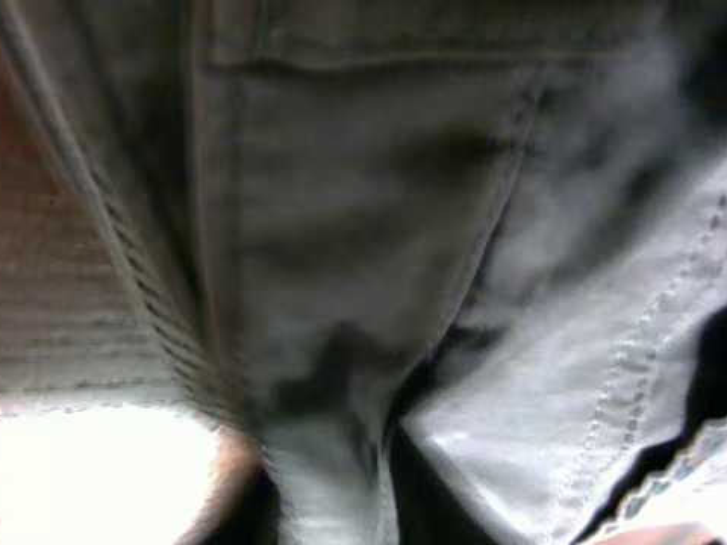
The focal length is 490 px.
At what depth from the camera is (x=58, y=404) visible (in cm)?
7.5

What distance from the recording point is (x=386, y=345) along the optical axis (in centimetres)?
10.9

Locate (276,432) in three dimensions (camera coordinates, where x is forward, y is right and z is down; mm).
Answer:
(103, -19, 34)

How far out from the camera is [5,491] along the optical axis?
0.080 meters

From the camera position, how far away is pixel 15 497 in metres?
0.081

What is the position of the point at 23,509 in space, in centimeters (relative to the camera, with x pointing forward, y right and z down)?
(8.4, -6.0, 4.2)

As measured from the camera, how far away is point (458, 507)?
6.2cm

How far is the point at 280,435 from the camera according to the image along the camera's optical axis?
10.4 centimetres

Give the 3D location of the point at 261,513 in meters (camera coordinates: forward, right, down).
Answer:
(0.068, -0.014, 0.034)

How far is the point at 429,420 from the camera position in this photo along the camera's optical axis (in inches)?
5.01

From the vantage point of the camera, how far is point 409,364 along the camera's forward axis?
0.113 meters

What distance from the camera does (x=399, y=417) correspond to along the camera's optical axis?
0.387 feet
